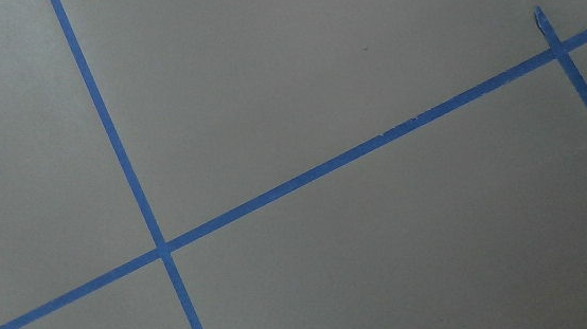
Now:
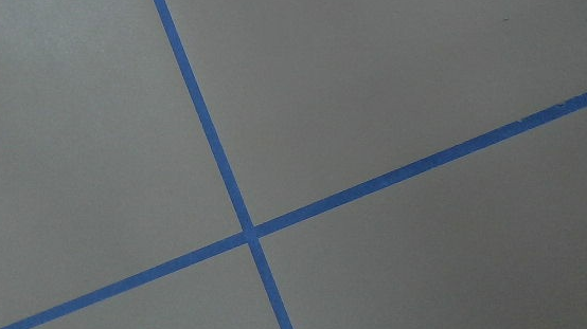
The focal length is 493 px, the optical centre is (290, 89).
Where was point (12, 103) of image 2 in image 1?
out of view
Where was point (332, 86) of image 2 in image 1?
[226, 114]
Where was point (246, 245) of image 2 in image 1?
[159, 260]
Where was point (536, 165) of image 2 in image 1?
[397, 172]
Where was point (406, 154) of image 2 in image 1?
[290, 170]
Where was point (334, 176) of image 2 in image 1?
[231, 193]
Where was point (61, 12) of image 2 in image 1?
out of view
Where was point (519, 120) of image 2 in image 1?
[381, 134]
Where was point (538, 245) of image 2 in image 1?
[403, 241]
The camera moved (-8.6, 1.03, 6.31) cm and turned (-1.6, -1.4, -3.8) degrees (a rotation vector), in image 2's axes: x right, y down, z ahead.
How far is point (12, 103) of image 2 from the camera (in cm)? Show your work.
Match in image 1: out of view, so can't triangulate
Estimated depth ~ 47.2 cm
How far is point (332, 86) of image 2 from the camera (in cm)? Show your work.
Match in image 1: (226, 114)
Lens distortion: small
Corrected for the turn = (226, 114) rotated by (1.6, 1.4, 3.8) degrees = (237, 96)
Disparity in x = 237 - 332 = -95 px
Pixels from centre = 237 - 290 = -53 px
Depth = (focal length * move right - pixels from centre * move ahead) / disparity = (493 * (-8.6) - (-53) * 6.31) / (-95) = (-4239.8 - (-334.43)) / (-95) = -3905.37 / (-95) = 41.1 cm
